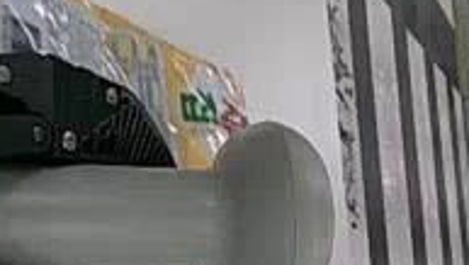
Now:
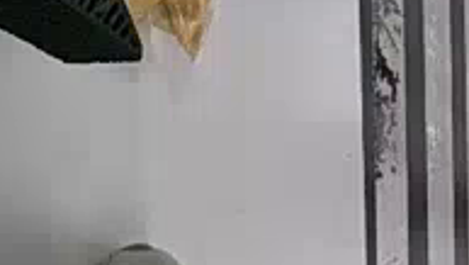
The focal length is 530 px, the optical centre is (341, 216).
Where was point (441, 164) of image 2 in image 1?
[397, 211]
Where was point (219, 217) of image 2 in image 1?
out of view
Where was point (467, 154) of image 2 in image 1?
[421, 197]
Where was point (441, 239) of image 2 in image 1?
out of view
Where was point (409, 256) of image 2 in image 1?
out of view
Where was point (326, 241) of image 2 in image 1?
out of view
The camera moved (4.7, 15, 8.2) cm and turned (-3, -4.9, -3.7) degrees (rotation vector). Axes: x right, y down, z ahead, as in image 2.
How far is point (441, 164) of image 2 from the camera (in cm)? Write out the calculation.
Match in image 1: (397, 211)
Lens distortion: small
With the camera's turn undone = (397, 211) rotated by (3, 4.9, 3.7) degrees = (445, 188)
Disparity in y = 188 - 164 = 24 px
Pixels from centre = 188 - 216 = -28 px
Depth = (focal length * move down - pixels from centre * move ahead) / disparity = (530 * 15 - (-28) * 8.2) / 24 = (7950 - (-229.6)) / 24 = 8179.6 / 24 = 340.8 cm
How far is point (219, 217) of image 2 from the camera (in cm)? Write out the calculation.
Match in image 1: out of view, so can't triangulate
Depth by eye: about 37.6 cm
